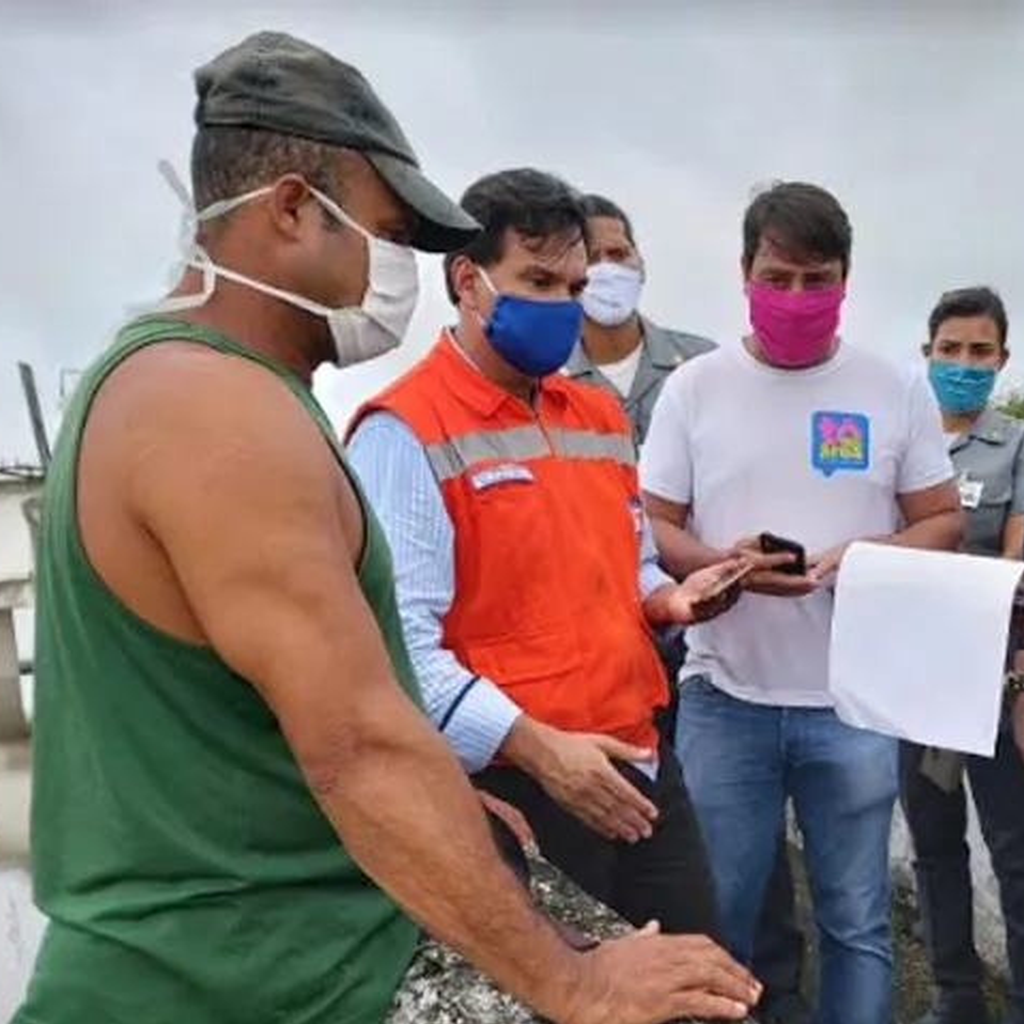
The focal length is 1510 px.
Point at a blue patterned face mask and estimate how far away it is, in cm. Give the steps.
Location: (533, 330)
Endpoints: (490, 313), (571, 347)
Size in the image = sqrt((571 - 490)^2 + (347 - 313)^2) = 88 px
Real size: about 10.0 cm
Distance = focal length * real size / size in the image = 1510 * 10.0 / 88 = 171.6 cm
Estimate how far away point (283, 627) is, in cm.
100.4
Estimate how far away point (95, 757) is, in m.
1.063
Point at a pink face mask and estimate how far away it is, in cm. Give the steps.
Location: (794, 323)
Endpoints: (751, 317), (834, 328)
Size in the image = sqrt((834 - 751)^2 + (328 - 317)^2) = 84 px
Real size: about 11.3 cm
Distance = focal length * real size / size in the image = 1510 * 11.3 / 84 = 203.1 cm
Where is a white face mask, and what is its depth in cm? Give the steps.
Location: (343, 321)
Endpoints: (182, 234), (413, 315)
Size in the image = sqrt((413 - 182)^2 + (315 - 234)^2) = 245 px
Real size: about 20.1 cm
Distance = focal length * real size / size in the image = 1510 * 20.1 / 245 = 123.9 cm
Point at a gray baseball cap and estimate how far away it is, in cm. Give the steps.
Location: (326, 118)
Endpoints: (221, 52), (479, 227)
Size in the image = sqrt((479 - 221)^2 + (227 - 52)^2) = 312 px
Real size: about 23.8 cm
Distance = focal length * real size / size in the image = 1510 * 23.8 / 312 = 115.2 cm
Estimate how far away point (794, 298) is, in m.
2.000
